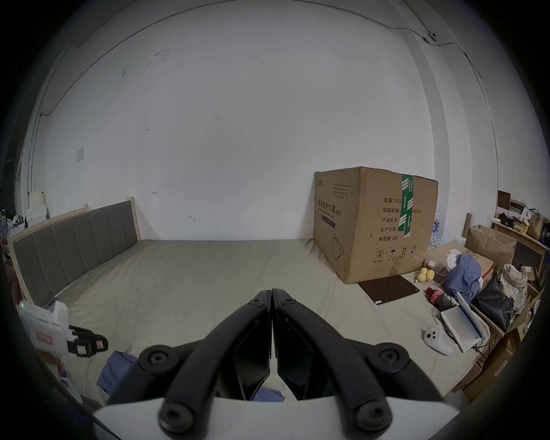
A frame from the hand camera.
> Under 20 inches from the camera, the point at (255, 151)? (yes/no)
No.
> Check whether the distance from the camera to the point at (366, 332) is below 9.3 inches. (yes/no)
No.
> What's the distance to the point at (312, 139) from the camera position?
41.4 inches.
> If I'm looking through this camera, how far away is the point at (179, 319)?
16.6 inches.
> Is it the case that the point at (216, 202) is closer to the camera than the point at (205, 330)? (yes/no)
No.
